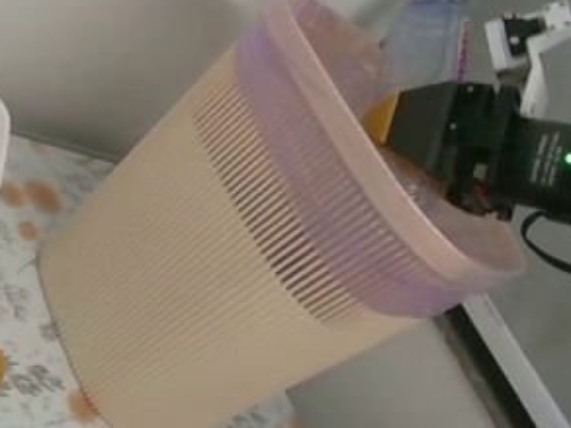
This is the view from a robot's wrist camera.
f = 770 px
When you look at this photo, can you tell me which of the two, the spot at (413,133) or the spot at (556,255), is positioned farther away from the camera that took it?
spot at (556,255)

Could you estimate how far the spot at (235,294) is from the camera (mm)? Digits only.
516

The spot at (130,217) is further than the spot at (315,120) by how much (mm)? Digits only.
88

Has the bin at (227,249) got more than 1000 millimeters of space between it and the camera? Reply YES or NO.
NO.

